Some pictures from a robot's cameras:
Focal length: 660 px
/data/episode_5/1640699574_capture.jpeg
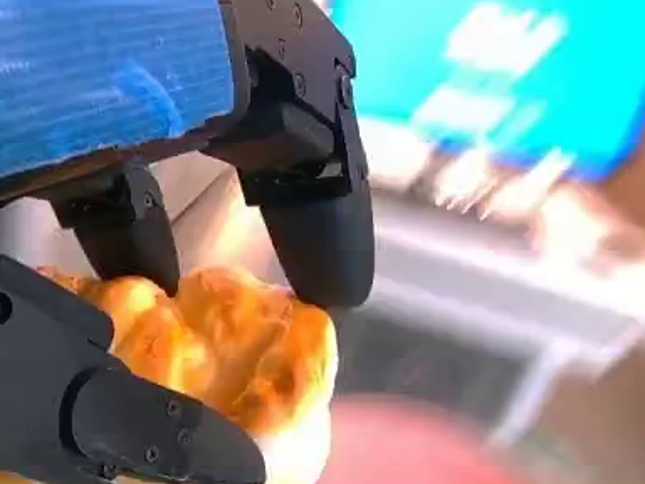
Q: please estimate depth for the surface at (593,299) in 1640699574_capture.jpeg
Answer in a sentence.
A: The surface at (593,299) in 1640699574_capture.jpeg appears at a camera distance of 1041 millimetres.
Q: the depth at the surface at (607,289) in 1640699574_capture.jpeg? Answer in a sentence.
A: From where the picture was taken, the surface at (607,289) in 1640699574_capture.jpeg is about 1043 millimetres away.
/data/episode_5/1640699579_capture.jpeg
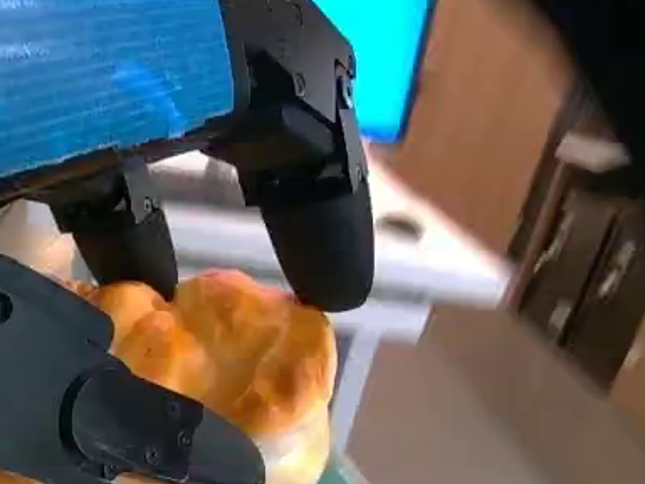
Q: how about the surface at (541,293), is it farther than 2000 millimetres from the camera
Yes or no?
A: Yes
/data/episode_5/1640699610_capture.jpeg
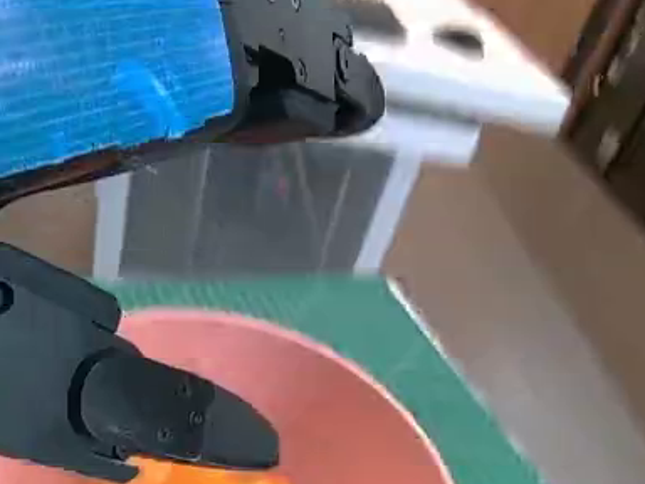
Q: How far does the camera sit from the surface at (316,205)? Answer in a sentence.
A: From where the picture was taken, the surface at (316,205) is about 1368 millimetres away.
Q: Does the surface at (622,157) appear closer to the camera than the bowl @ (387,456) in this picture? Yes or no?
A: No
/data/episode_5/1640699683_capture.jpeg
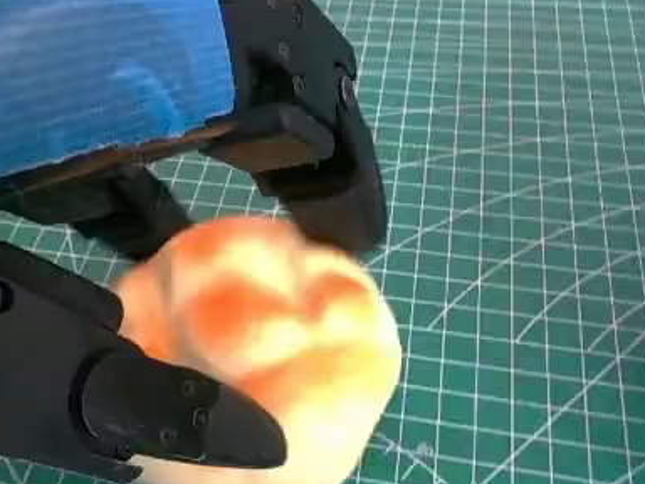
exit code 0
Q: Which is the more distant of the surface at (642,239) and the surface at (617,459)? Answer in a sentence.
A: Measured from the camera, the farther of the surface at (642,239) and the surface at (617,459) is the surface at (642,239).
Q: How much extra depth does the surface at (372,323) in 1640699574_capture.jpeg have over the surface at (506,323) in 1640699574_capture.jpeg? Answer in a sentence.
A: Behind the surface at (506,323) in 1640699574_capture.jpeg, at a greater camera distance, sits the surface at (372,323) in 1640699574_capture.jpeg, by 277 millimetres.
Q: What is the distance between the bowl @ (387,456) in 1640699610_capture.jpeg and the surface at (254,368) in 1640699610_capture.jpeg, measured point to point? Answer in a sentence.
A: The distance separating the bowl @ (387,456) in 1640699610_capture.jpeg and the surface at (254,368) in 1640699610_capture.jpeg is roughly 73 millimetres.
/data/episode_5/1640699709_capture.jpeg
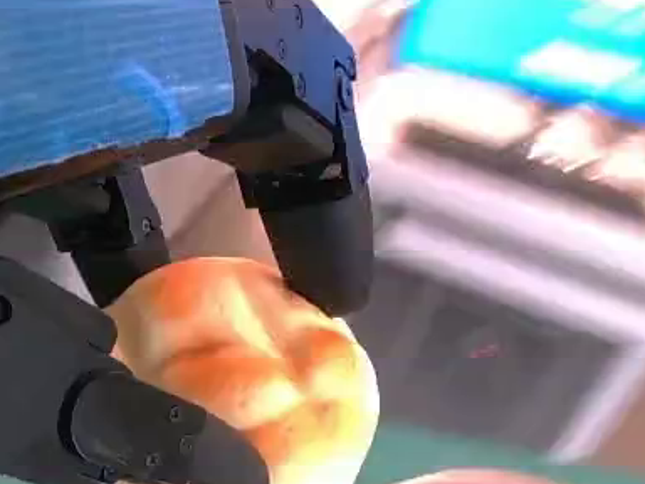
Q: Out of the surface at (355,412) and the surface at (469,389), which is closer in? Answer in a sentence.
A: Comparing how far the surface at (355,412) and the surface at (469,389) are from the camera, the nearer is the surface at (355,412).
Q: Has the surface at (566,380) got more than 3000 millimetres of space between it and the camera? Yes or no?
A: No
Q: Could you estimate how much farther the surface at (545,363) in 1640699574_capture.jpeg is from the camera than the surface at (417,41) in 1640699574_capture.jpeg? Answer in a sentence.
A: Compared with the surface at (417,41) in 1640699574_capture.jpeg, the surface at (545,363) in 1640699574_capture.jpeg is farther from the lens by 325 millimetres.
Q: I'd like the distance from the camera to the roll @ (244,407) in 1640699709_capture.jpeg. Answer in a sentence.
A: The roll @ (244,407) in 1640699709_capture.jpeg has a depth from the camera of 138 millimetres.
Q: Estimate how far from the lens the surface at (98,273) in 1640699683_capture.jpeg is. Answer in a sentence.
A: In camera coordinates, the surface at (98,273) in 1640699683_capture.jpeg has a depth of 213 millimetres.
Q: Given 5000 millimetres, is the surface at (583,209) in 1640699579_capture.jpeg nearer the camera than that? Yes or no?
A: Yes
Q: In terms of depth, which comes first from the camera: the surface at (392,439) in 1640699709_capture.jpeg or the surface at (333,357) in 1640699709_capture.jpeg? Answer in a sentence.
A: Of the surface at (392,439) in 1640699709_capture.jpeg and the surface at (333,357) in 1640699709_capture.jpeg, the shallower in depth is the surface at (333,357) in 1640699709_capture.jpeg.
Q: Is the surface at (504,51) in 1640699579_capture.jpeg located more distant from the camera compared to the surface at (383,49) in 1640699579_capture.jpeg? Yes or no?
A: Yes
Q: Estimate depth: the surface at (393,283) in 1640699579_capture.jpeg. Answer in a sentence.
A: The surface at (393,283) in 1640699579_capture.jpeg appears at a camera distance of 1035 millimetres.
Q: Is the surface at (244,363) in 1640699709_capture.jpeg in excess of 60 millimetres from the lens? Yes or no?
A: Yes
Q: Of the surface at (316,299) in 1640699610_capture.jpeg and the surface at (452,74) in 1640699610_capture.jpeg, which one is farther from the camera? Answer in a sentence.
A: When the surface at (452,74) in 1640699610_capture.jpeg and the surface at (316,299) in 1640699610_capture.jpeg are compared by camera distance, the farther is the surface at (452,74) in 1640699610_capture.jpeg.
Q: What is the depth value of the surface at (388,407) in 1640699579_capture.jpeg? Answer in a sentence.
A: Looking through the camera, the surface at (388,407) in 1640699579_capture.jpeg is about 2023 millimetres away.
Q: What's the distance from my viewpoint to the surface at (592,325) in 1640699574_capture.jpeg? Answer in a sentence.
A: The picture puts the surface at (592,325) in 1640699574_capture.jpeg at a depth of 1096 millimetres.
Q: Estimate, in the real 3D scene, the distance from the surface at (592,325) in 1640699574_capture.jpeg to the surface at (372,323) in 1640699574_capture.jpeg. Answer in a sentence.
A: The surface at (592,325) in 1640699574_capture.jpeg and the surface at (372,323) in 1640699574_capture.jpeg sit about 418 millimetres from each other.
